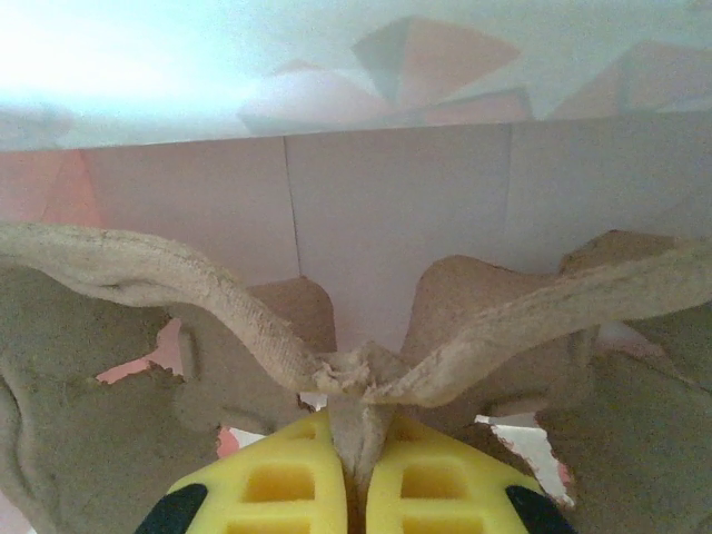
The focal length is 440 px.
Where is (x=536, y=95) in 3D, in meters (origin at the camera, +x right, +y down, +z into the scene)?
(0.047, -0.046, 0.113)

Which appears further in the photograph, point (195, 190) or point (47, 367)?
point (195, 190)

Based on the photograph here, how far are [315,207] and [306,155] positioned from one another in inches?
0.65

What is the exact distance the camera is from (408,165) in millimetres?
127

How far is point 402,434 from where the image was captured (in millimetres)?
79

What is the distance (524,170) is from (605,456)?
0.249 feet

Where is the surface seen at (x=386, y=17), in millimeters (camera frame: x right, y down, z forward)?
(8, -64, 110)

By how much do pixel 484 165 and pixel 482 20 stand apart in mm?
36

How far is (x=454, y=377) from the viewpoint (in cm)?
6.5

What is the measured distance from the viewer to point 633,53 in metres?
0.106

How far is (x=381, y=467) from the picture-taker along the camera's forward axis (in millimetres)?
68

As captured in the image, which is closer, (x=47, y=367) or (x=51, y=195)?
(x=47, y=367)

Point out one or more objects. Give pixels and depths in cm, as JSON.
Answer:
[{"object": "brown pulp cup carrier", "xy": [134, 278], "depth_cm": 7.7}]

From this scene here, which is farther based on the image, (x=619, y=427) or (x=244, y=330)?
(x=619, y=427)

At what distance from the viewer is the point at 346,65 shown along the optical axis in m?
0.115

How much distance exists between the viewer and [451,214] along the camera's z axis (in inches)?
5.17

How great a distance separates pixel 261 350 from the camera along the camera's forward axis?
0.228 feet

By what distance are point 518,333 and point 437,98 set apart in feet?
0.248
